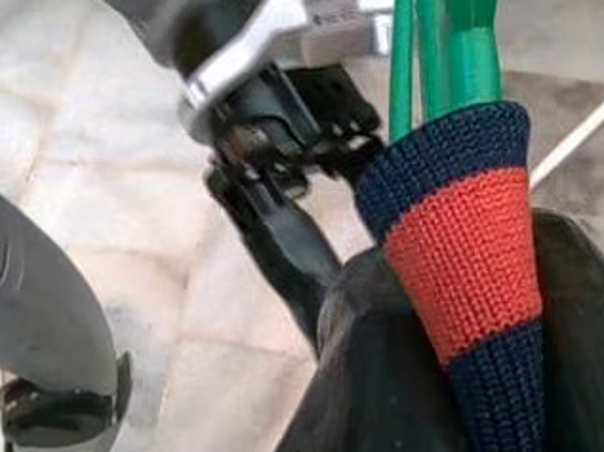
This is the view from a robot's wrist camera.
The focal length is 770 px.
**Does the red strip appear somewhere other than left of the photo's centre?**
yes

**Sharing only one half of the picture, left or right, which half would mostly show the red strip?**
right

